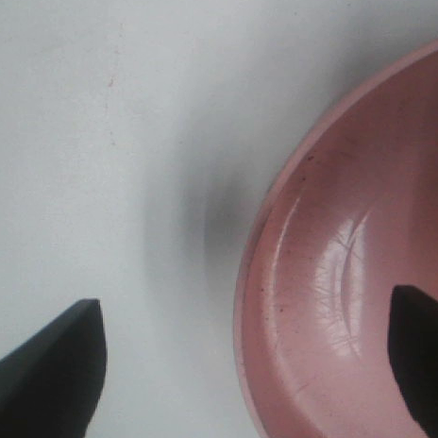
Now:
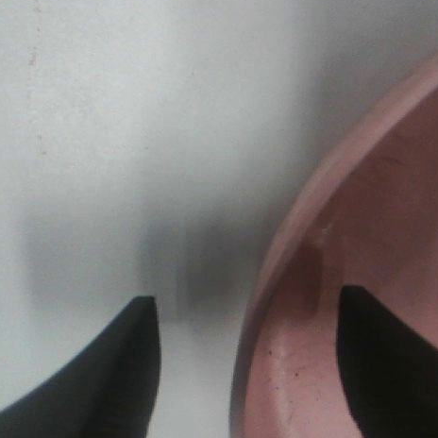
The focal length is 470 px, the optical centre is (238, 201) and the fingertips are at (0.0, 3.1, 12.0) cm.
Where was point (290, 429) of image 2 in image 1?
[277, 354]
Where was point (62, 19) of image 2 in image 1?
[132, 58]
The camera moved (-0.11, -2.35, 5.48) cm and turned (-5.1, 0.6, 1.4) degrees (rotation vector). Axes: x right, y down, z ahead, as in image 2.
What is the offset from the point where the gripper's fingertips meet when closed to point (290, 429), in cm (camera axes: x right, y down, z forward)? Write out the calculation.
Same point in image 1: (277, 354)
Lens distortion: small
Corrected for the turn = (277, 354) rotated by (5.1, -0.6, -1.4) degrees = (274, 308)
Parallax in y = 308 - 429 = -121 px
Pixels from centre = 308 - 201 = 107 px
Depth = (focal length * move down - pixels from centre * move ahead) / parallax = (470 * (-2.35) - 107 * 5.48) / (-121) = (-1104.5 - 586.36) / (-121) = -1690.86 / (-121) = 14.0 cm
Right of the camera = (x - centre x) * depth / focal length = (290 - 238) * 14.0 / 470 = 1.5 cm
Down from the camera = (y - centre y) * depth / focal length = (429 - 201) * 14.0 / 470 = 6.8 cm
Offset = (right, down, depth) - fingertips = (1.5, 6.8, 14.0) - (0.0, 3.1, 12.0) = (1.5, 3.7, 2.0) cm
Between the fingers? no
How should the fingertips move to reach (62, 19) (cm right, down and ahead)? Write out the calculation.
Same point in image 1: (132, 58)
Lens distortion: small
Corrected for the turn = (132, 58) rotated by (5.1, -0.6, -1.4) degrees = (119, 13)
Parallax in x = 119 - 62 = 57 px
Pixels from centre = 119 - 238 = -119 px
Depth = (focal length * move right - pixels from centre * move ahead) / parallax = (470 * (-0.11) - (-119) * 5.48) / 57 = (-51.7 - (-652.12)) / 57 = 600.42 / 57 = 10.5 cm
Right of the camera = (x - centre x) * depth / focal length = (62 - 238) * 10.5 / 470 = -3.9 cm
Down from the camera = (y - centre y) * depth / focal length = (19 - 201) * 10.5 / 470 = -4.1 cm
Offset = (right, down, depth) - fingertips = (-3.9, -4.1, 10.5) - (0.0, 3.1, 12.0) = (-3.9, -7.2, -1.5) cm
Between the fingers? no
